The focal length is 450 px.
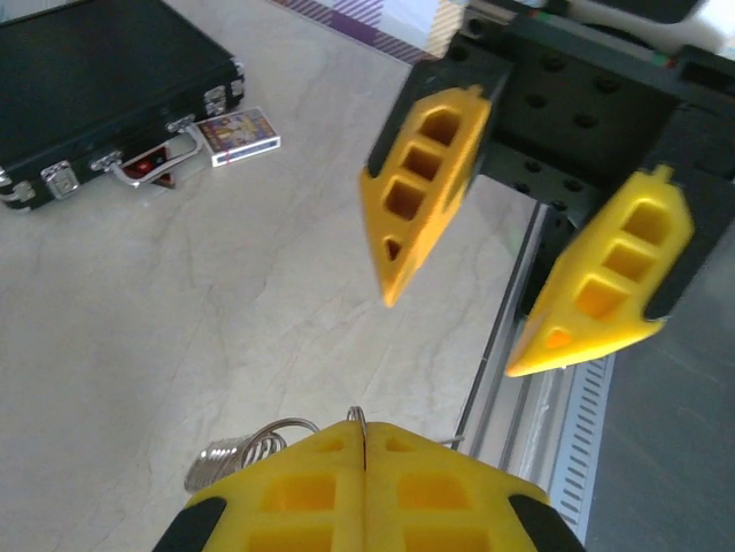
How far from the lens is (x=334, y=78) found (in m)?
0.661

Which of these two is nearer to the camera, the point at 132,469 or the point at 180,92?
the point at 132,469

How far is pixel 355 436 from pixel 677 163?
10.6 cm

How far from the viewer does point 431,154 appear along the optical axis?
130 mm

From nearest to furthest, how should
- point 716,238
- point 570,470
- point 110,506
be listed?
1. point 716,238
2. point 110,506
3. point 570,470

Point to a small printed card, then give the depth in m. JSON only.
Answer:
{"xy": [239, 129], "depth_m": 0.550}

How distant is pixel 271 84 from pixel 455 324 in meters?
0.419

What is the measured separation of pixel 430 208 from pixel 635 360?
48.7 cm

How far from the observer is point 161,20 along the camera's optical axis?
55.5cm

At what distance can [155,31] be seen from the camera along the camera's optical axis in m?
0.542

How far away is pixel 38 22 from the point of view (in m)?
0.512

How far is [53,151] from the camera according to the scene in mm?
430

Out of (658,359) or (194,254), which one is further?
(658,359)

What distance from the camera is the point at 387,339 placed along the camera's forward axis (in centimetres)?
46.3

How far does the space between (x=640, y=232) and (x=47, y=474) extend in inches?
16.92

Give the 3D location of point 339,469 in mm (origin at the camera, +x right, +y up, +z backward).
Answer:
(-3, -30, -71)

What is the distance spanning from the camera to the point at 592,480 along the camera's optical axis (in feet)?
1.396

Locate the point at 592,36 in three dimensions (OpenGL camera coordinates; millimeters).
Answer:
(68, 71, -132)
